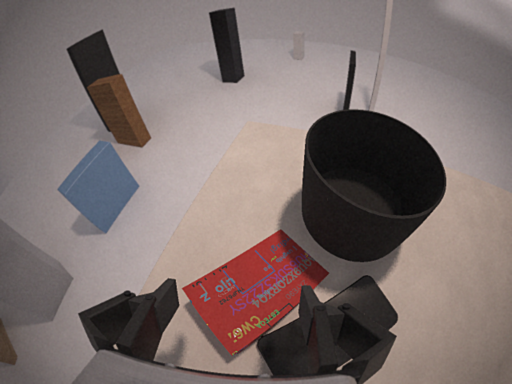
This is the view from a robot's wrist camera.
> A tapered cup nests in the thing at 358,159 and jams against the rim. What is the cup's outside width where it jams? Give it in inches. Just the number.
6.2
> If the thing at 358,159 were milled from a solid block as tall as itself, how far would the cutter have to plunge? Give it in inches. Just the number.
4.2
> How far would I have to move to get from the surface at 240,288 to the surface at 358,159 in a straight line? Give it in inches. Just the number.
9.8
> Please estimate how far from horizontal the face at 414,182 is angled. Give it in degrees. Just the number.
89
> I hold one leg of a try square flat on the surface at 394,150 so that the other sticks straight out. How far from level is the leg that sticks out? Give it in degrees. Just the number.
1
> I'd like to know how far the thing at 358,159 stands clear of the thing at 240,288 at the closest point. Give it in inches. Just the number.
0.7
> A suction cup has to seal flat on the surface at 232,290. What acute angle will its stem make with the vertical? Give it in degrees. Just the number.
17
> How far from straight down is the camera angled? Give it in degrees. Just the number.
38
